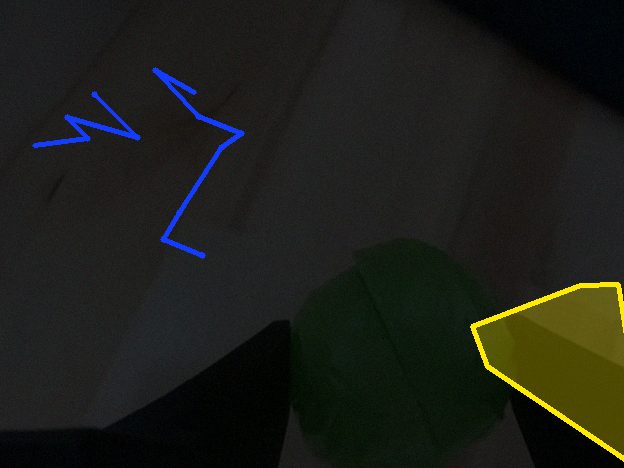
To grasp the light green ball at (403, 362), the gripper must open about 5.2 cm.
